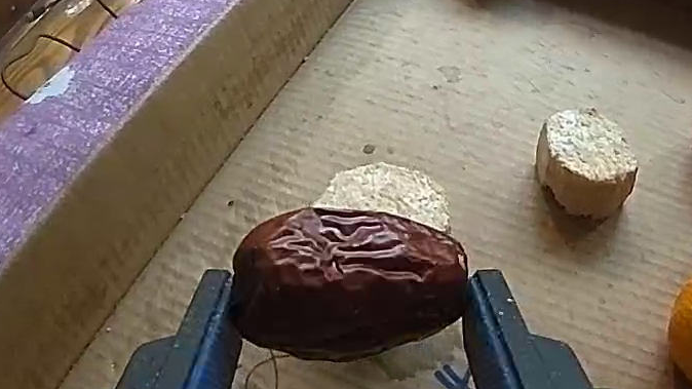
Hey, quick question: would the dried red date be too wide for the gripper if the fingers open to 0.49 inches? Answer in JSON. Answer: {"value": true}
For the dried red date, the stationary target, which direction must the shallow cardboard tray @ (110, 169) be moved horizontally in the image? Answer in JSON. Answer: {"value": "right"}
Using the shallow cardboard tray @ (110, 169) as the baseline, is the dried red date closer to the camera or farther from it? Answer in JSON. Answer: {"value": "closer"}
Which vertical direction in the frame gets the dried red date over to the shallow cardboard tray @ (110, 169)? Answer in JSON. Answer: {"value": "up"}
